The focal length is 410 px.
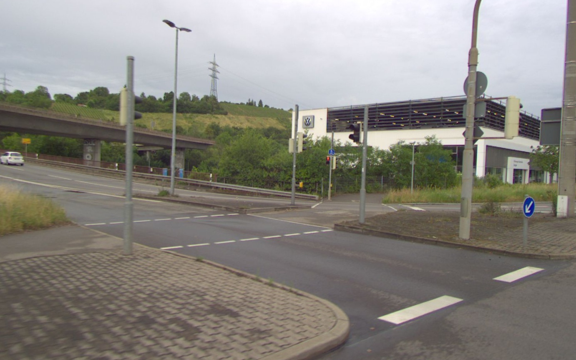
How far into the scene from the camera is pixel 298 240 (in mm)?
9562

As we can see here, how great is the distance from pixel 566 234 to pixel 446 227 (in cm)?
292

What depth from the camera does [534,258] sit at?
8.28 meters

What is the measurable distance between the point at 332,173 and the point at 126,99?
1000 inches

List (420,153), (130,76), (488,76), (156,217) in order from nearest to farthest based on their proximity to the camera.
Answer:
(130,76) → (488,76) → (156,217) → (420,153)

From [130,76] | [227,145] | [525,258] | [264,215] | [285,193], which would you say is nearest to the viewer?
[130,76]

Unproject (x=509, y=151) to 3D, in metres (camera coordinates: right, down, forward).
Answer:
(35.06, -4.39, 68.93)

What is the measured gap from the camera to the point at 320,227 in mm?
11806

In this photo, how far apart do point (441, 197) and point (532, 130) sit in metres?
62.2

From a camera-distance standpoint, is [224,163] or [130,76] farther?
[224,163]

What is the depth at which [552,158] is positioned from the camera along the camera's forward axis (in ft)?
144

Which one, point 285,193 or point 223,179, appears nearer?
point 285,193

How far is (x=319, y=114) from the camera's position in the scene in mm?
79644

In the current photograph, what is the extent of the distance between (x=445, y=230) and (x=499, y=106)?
208 ft

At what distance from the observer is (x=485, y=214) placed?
656 inches

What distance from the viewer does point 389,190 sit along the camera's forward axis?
35457 mm

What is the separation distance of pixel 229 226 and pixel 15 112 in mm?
81863

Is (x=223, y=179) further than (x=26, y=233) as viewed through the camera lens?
Yes

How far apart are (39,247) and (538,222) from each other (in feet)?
46.8

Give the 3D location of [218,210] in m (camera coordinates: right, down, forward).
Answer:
(-2.54, 1.06, 14.88)

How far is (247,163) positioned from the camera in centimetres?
3200

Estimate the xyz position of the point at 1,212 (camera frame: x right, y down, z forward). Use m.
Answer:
(-6.39, 0.69, 8.74)

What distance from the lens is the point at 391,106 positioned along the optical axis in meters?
69.9
